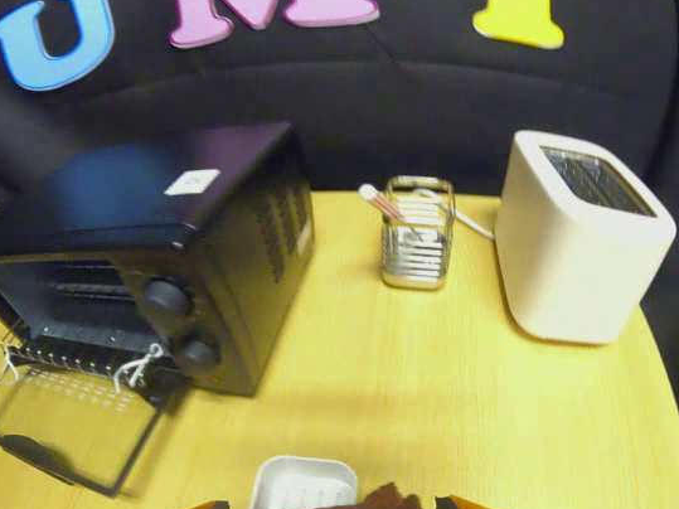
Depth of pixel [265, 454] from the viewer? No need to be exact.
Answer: 11 in
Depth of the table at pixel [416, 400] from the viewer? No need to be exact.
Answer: 13 in
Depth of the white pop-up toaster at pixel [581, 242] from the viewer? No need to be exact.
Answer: 12 in
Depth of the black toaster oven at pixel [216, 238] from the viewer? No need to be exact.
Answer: 11 in
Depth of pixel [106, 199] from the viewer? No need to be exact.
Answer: 12 in
